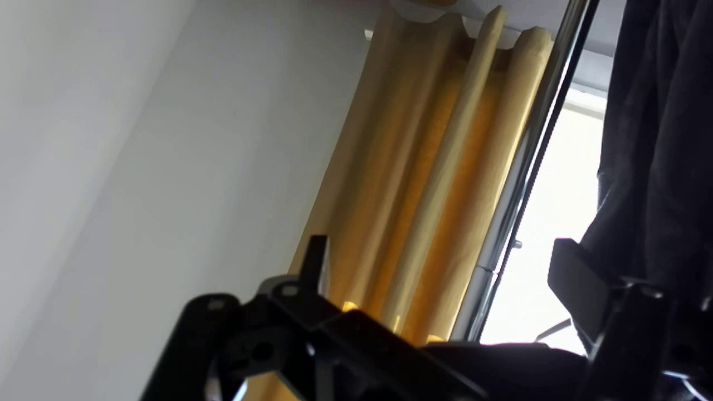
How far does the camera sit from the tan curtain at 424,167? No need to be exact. The camera is 1.09m from the tan curtain at 424,167.
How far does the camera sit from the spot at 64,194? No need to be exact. The camera is 1.27m from the spot at 64,194.
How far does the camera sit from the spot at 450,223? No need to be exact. The camera is 1.07m from the spot at 450,223.
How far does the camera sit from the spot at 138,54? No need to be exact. The camera is 1.32m from the spot at 138,54.
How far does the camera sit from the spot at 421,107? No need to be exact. The camera is 1.11m from the spot at 421,107.
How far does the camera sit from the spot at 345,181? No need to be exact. The camera is 1.17m from the spot at 345,181.
